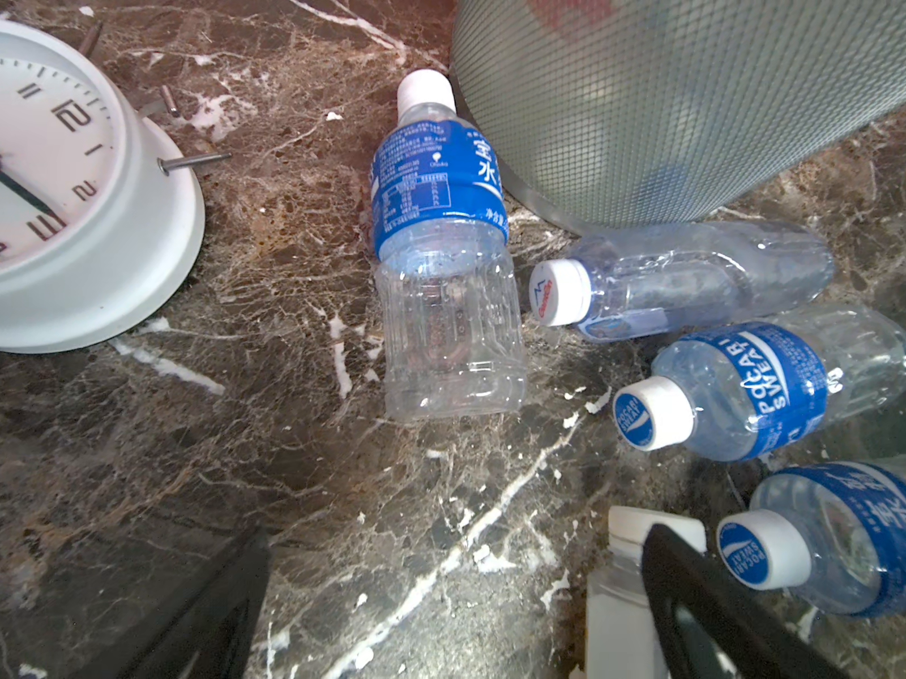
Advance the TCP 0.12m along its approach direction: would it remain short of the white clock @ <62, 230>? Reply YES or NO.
NO
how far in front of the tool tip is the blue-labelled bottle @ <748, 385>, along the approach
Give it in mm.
about 82mm
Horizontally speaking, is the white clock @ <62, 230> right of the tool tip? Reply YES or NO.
NO
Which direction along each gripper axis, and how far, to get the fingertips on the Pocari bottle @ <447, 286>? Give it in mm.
left by 1mm, up by 32mm, forward by 85mm
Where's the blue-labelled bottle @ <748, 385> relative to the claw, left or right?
right
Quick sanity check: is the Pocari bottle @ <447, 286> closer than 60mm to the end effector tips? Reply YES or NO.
NO
